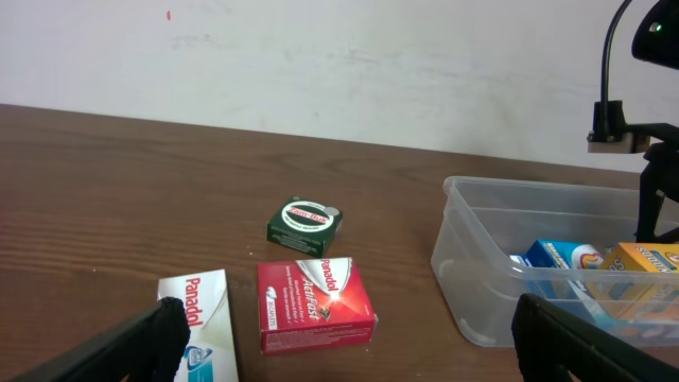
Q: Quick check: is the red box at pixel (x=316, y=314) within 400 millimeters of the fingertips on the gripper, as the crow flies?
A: yes
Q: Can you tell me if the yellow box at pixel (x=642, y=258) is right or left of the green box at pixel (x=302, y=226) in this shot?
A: right
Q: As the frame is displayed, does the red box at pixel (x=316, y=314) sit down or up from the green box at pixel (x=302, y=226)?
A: down
